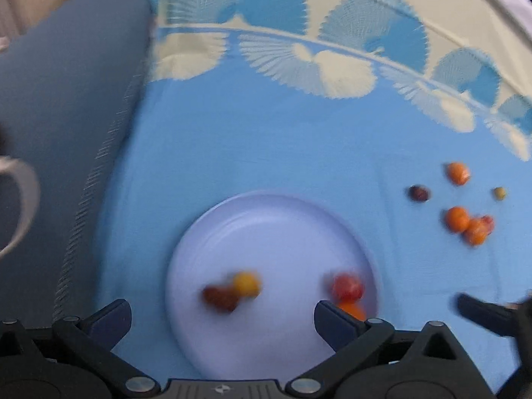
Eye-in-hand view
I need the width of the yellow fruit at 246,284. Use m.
I'd estimate 0.027 m.
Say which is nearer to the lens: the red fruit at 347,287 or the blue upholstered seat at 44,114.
The blue upholstered seat, by the look of it.
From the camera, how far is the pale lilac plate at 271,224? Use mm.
Maybe 289 mm.
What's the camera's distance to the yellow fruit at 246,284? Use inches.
9.6 in.
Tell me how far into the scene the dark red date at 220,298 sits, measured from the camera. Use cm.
It's about 24.2 cm away.
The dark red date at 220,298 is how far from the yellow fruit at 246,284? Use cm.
About 2.6 cm apart.
